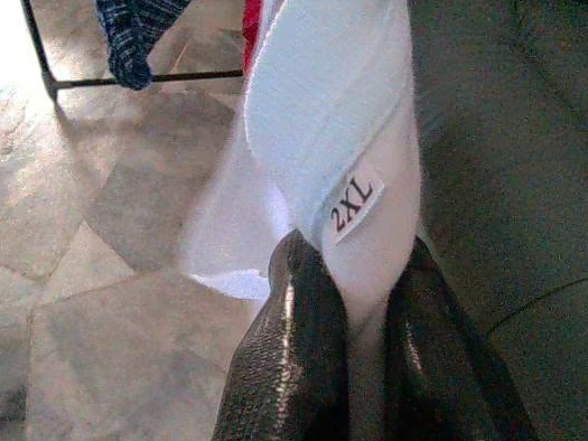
distance camera the spot at (x=199, y=339) Answer: 0.77 meters
What's the camera depth reading for the spot at (x=350, y=264)? Answer: 0.06 meters
What's the distance between the spot at (x=484, y=215) and the spot at (x=155, y=339)? Answer: 0.56 meters
What's the length of the vector from the spot at (x=147, y=317) to the spot at (x=350, y=264)? Answer: 0.78 meters
Does the spot at (x=155, y=339) sit beyond the 0.5 meters mark from the camera? (Y/N) Answer: Y
